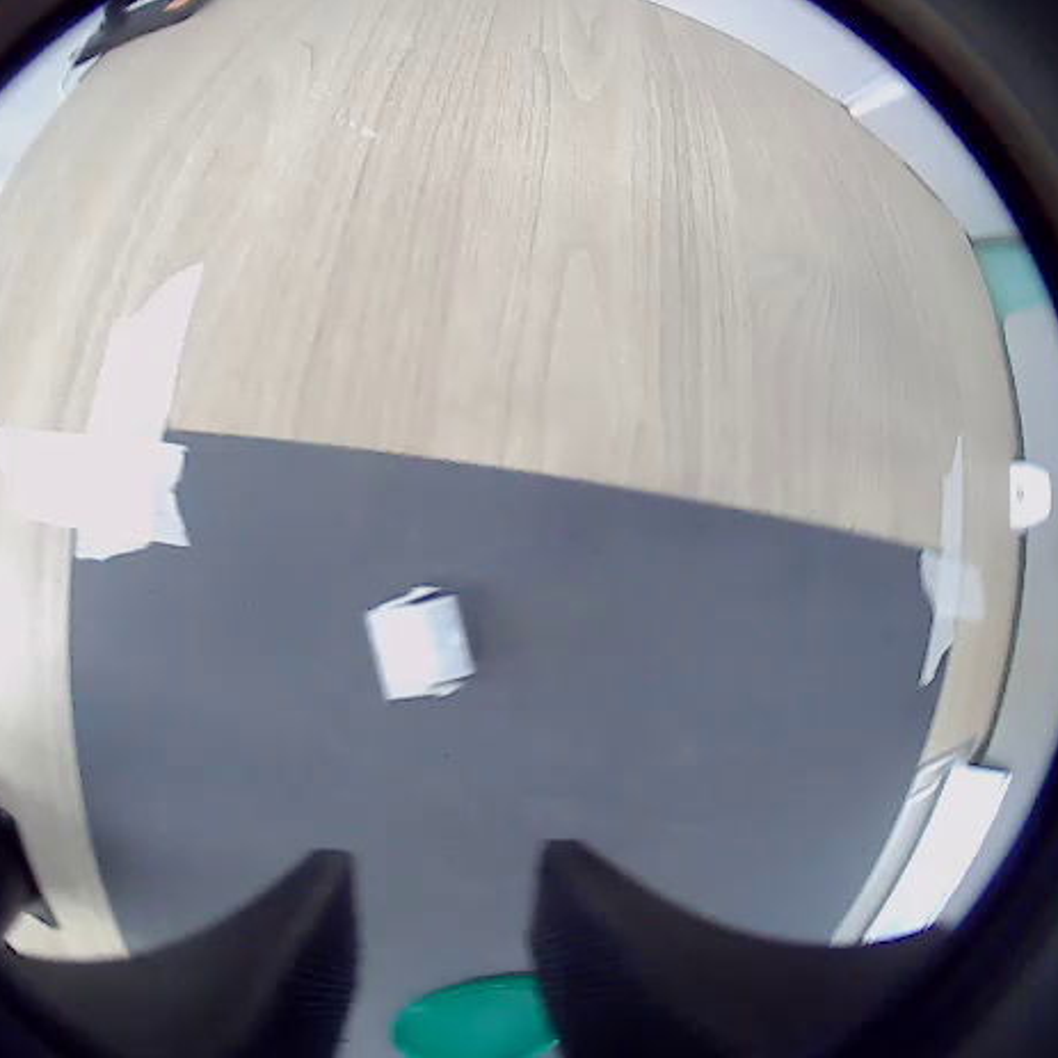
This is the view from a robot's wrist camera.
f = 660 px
How wide do my fingers need to spread to hold the terminal?
roughly 2.6 cm
How far is the green lid seen at (481, 1018) from the terminal seen at (419, 643)?
roughly 18.2 cm
How much distance separates the camera from the green lid?
roughly 18.4 cm
